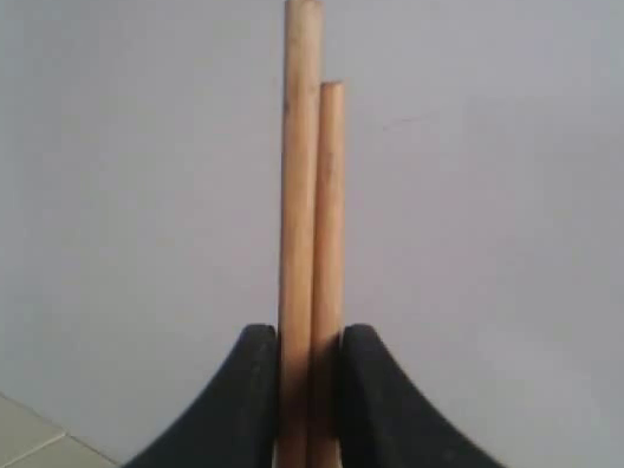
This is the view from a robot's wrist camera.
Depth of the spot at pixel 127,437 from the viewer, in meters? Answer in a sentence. The spot at pixel 127,437 lies at roughly 0.616 meters from the camera.
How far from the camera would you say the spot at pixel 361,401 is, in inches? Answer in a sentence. The spot at pixel 361,401 has a depth from the camera of 3.6 inches.
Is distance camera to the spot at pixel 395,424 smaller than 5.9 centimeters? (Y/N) N
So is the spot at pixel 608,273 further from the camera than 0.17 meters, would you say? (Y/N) Y
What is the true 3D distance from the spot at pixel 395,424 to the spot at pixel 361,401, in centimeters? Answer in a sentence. Taking depth into account, the spot at pixel 395,424 and the spot at pixel 361,401 are 1.0 centimeters apart.
